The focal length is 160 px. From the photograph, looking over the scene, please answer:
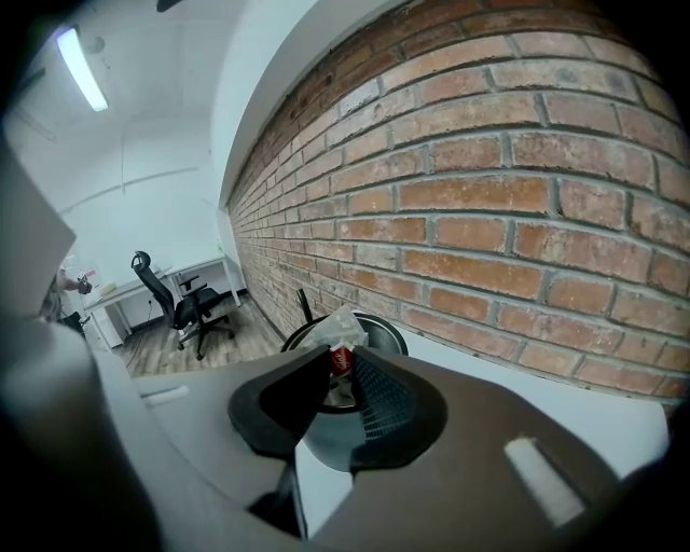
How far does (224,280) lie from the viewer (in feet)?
6.464

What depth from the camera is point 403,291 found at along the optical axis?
295 millimetres

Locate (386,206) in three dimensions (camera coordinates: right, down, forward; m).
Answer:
(0.075, -0.113, 0.270)

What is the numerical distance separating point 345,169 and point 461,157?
0.224 m

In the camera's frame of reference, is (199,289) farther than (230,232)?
No

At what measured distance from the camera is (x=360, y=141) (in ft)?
0.858

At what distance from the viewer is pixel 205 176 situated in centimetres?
157.1

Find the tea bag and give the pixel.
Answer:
(337, 327)

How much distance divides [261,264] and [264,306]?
0.572 metres

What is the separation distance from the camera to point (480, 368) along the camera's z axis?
188 mm

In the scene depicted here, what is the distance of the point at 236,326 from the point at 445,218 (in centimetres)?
190.8

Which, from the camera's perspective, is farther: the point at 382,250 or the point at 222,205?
the point at 222,205

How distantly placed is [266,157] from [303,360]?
2.584 feet

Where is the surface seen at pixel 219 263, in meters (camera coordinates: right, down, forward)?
(-1.699, -0.088, 1.874)

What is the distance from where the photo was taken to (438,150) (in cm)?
17.8

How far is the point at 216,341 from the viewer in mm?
1238

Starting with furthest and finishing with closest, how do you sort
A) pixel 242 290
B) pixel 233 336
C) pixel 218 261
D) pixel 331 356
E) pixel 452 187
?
pixel 242 290, pixel 218 261, pixel 233 336, pixel 452 187, pixel 331 356

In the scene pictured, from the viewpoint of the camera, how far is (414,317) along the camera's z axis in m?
0.292
